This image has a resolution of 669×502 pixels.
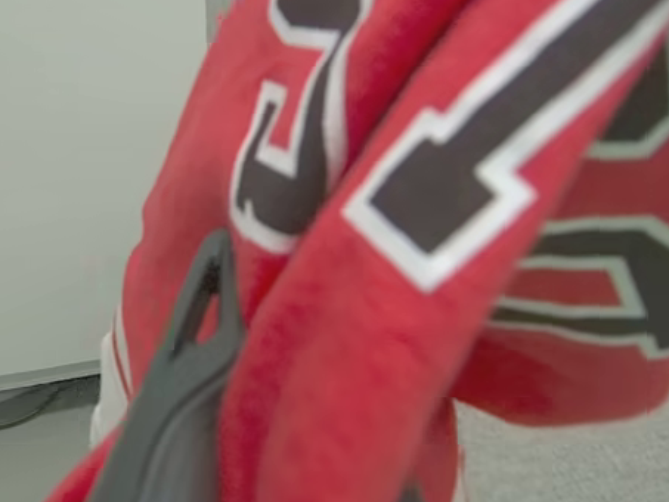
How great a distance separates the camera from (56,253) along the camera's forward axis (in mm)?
746

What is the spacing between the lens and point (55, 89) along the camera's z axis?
2.189ft

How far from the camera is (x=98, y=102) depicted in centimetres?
68.7

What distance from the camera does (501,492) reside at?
0.297 metres

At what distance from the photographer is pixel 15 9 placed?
622 millimetres

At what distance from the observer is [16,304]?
75.8 centimetres

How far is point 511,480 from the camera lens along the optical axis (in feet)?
0.990

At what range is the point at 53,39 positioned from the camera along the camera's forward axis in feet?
2.120

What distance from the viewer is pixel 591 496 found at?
0.294m
